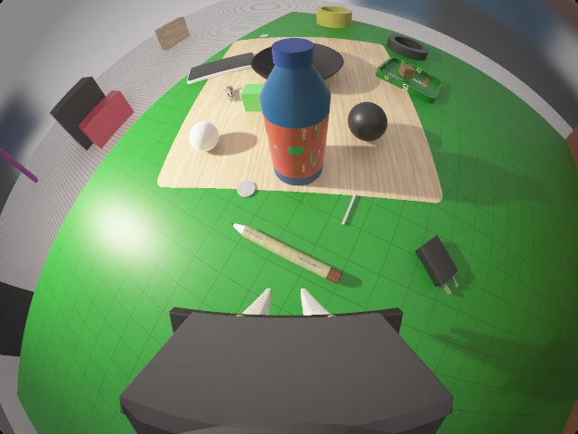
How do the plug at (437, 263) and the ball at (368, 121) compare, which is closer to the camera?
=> plug
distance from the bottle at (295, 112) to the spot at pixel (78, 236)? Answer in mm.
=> 366
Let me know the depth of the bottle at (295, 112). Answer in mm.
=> 153
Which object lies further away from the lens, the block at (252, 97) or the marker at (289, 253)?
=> block
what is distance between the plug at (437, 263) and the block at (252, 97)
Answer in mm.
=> 306
